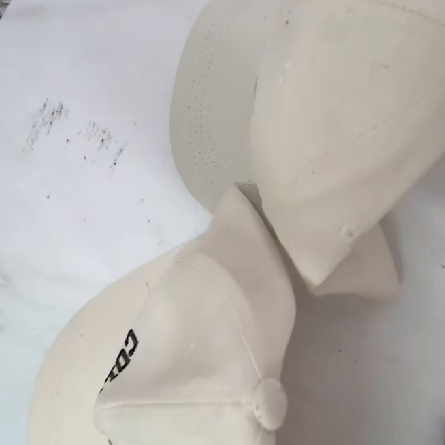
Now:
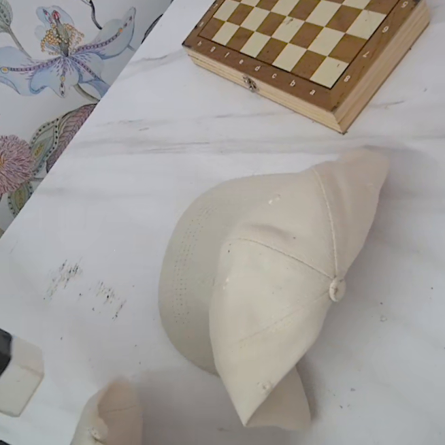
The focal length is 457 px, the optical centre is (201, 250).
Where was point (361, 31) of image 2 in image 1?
out of view
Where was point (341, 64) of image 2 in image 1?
out of view
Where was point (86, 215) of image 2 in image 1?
[68, 37]
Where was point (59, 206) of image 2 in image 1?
[33, 30]
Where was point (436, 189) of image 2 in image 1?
out of view
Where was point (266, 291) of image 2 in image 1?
[361, 73]
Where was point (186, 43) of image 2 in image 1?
out of view
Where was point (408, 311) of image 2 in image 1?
out of view
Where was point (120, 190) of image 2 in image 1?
out of view
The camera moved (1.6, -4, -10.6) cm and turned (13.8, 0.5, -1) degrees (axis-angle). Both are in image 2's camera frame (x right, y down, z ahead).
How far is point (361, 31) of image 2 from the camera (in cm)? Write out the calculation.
Same point in image 1: out of view, so can't triangulate
Estimated depth ≈ 39.6 cm
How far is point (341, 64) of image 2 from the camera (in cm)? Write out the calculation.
Same point in image 1: out of view, so can't triangulate
Estimated depth ≈ 39.4 cm
